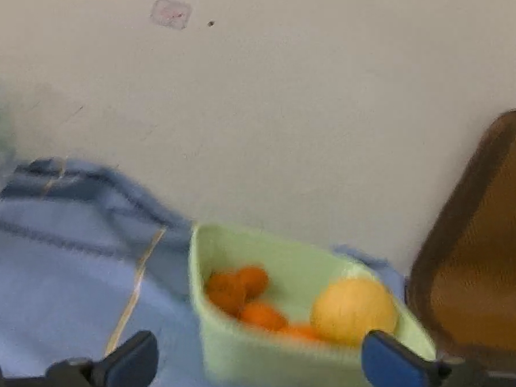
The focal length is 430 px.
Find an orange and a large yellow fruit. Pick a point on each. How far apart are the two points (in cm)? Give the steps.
Orange: pixel (260, 314), depth ≈ 29.5 cm
Large yellow fruit: pixel (356, 306), depth ≈ 29.3 cm
Gap across the image ≈ 6.7 cm
Depth gap = 29.5 − 29.3 = 0.2 cm
Distance = √(gap across the image² + depth gap²) = √(6.7² + 0.2²) = 6.7 cm
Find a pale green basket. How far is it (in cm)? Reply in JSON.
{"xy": [247, 356], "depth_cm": 23.9}
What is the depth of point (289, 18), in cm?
36.0
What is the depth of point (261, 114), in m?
0.398
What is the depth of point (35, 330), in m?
0.232
